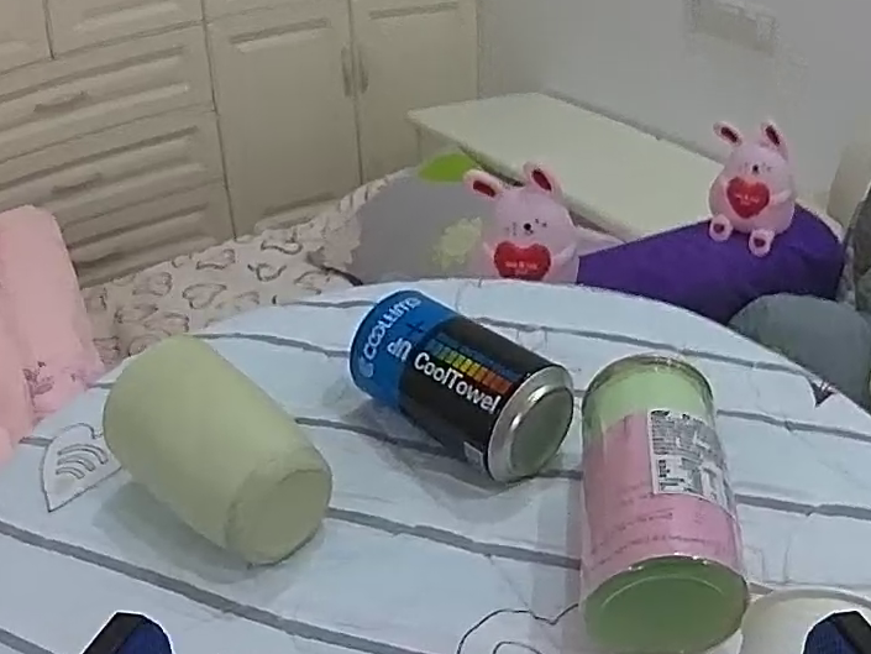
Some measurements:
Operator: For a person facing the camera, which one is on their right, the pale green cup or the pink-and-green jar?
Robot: the pale green cup
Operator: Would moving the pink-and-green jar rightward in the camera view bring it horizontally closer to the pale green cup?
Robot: no
